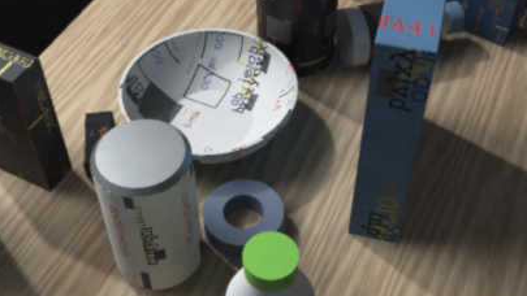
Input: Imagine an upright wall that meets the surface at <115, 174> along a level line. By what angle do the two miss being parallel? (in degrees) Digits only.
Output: 89
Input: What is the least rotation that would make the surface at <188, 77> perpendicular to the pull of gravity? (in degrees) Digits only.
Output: 36
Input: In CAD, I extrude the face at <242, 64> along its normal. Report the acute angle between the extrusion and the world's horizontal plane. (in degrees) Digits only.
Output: 45
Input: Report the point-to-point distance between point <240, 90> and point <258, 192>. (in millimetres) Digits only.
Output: 126
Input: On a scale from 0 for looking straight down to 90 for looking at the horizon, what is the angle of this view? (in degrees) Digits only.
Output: 41
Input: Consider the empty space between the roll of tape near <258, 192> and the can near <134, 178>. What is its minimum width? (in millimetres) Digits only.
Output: 5
